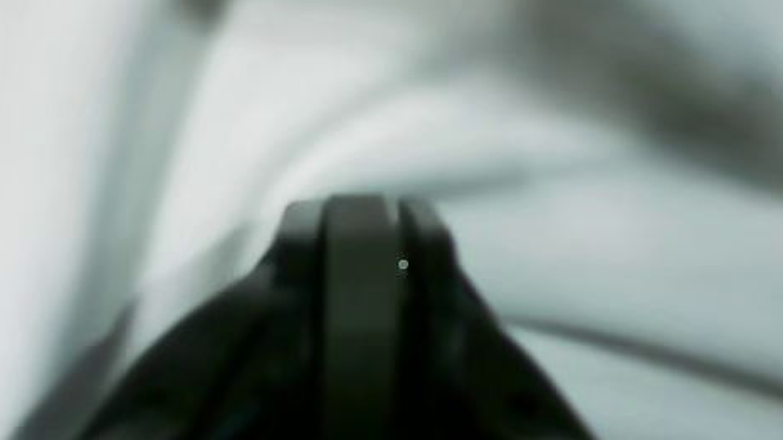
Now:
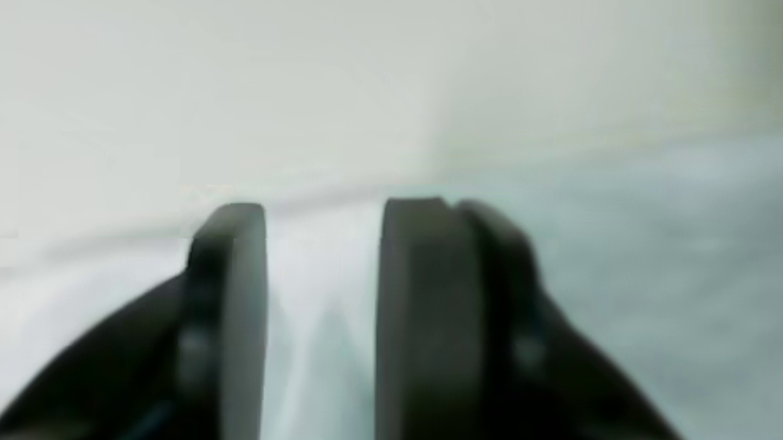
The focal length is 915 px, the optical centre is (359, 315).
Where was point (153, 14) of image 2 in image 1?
out of view
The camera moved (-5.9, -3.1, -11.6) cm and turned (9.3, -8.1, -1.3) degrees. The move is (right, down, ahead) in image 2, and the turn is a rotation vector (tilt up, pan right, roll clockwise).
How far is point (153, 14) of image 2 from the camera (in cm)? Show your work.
Match in image 1: out of view, so can't triangulate
Estimated depth ≈ 19.9 cm
